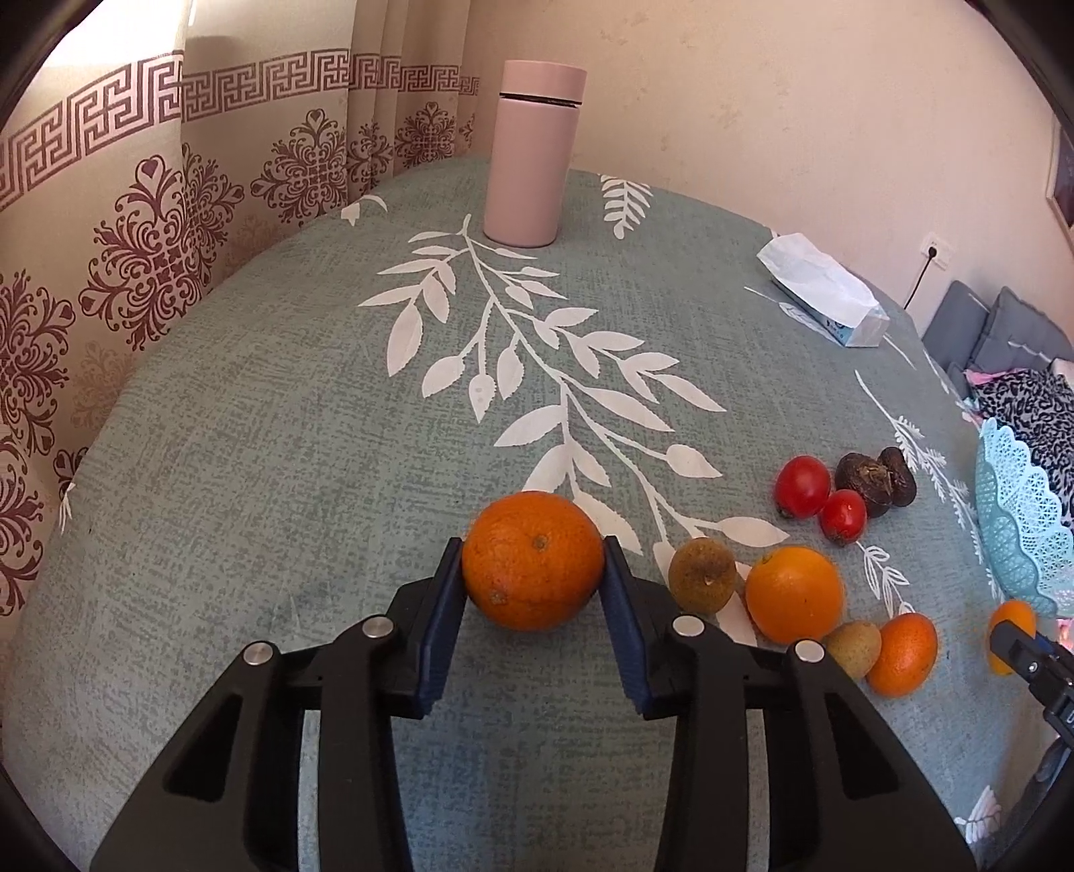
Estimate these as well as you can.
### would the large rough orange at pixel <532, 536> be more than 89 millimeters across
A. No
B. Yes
A

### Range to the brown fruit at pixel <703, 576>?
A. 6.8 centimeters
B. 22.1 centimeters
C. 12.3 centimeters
C

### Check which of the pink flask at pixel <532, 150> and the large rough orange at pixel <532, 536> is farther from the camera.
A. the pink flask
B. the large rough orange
A

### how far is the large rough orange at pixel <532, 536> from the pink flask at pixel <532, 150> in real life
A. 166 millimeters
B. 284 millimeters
B

